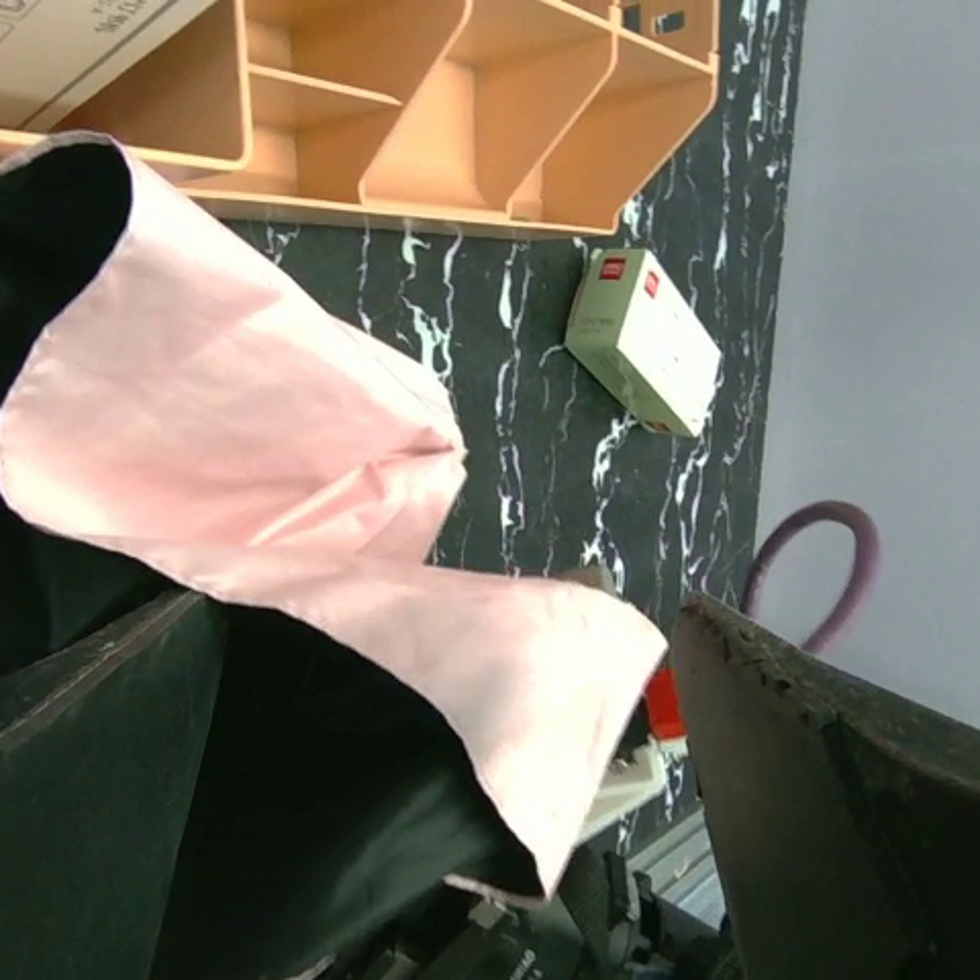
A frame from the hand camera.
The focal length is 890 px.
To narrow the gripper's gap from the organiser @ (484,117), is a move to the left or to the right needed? right
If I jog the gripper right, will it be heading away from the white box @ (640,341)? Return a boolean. False
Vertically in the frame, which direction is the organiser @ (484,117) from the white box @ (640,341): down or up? up
